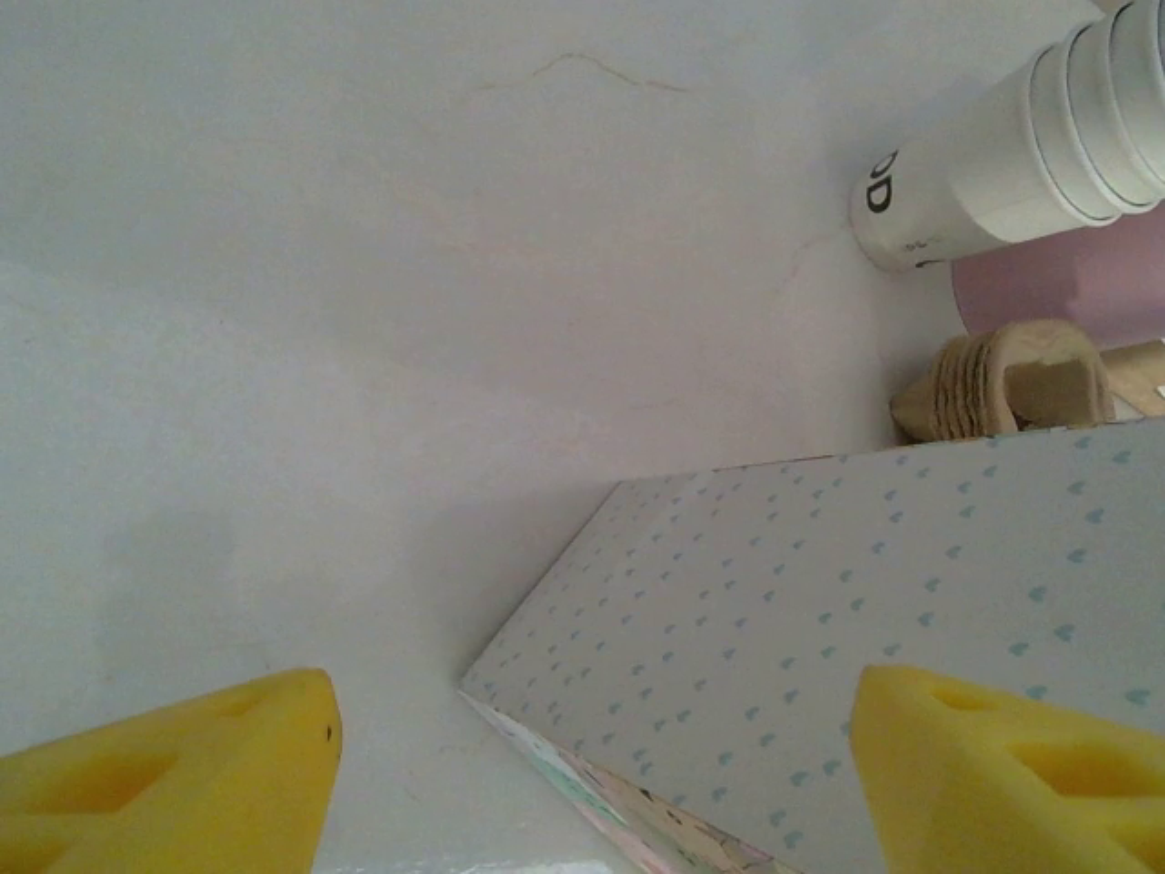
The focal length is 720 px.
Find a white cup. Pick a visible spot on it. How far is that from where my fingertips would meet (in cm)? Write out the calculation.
Where the fingertips would meet: pixel (595, 702), depth ≈ 9.4 cm
White cup: pixel (969, 190), depth ≈ 34.5 cm
Forward = object depth − fingertip depth = 34.5 − 9.4 = 25.1 cm
Right of the fingertips ≈ 18.6 cm
Down from the fingertips ≈ -15.4 cm
Distance = √(forward² + right² + down²) = √(25.1² + 18.6² + (-15.4)²) = 34.8 cm
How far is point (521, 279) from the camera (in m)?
0.301
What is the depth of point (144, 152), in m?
0.238
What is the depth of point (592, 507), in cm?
30.3
